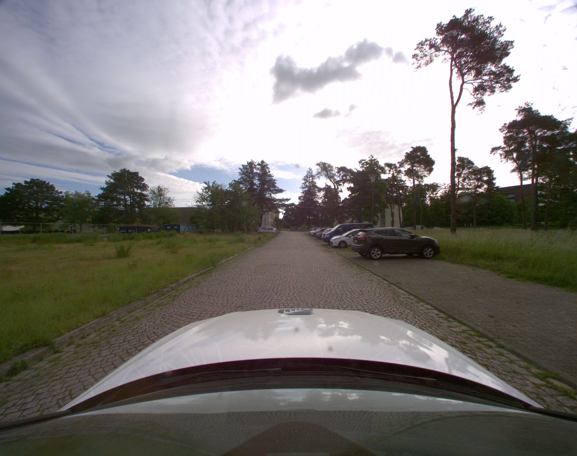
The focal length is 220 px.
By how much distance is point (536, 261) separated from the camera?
22.9 feet

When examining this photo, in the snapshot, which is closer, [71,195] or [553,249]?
[553,249]

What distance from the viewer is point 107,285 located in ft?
18.1

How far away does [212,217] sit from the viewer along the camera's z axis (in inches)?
1564

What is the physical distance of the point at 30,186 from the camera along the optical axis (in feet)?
212

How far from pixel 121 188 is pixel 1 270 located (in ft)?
228

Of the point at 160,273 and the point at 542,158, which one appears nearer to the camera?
the point at 160,273

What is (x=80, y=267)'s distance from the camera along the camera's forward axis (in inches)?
327

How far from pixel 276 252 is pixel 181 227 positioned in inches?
1064

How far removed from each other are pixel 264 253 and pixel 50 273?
8.67 m

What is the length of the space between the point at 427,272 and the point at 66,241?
26282mm

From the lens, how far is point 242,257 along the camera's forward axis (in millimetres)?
11682

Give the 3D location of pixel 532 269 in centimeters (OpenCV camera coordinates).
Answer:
(746, 132, 672)

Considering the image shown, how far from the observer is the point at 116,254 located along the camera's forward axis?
39.1 feet

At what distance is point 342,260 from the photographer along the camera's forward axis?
10.7 meters

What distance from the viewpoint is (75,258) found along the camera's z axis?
10.5 meters

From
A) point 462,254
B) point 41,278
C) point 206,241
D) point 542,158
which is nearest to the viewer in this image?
point 41,278

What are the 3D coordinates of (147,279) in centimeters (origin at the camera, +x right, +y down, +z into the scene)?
(-381, 138, 568)

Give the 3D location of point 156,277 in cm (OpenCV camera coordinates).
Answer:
(-396, 145, 629)

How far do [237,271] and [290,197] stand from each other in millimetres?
57807

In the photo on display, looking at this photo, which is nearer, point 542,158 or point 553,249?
point 553,249

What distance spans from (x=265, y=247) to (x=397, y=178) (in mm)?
60547

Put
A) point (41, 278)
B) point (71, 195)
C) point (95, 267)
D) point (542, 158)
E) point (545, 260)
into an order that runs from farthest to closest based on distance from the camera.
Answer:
point (71, 195), point (542, 158), point (95, 267), point (545, 260), point (41, 278)
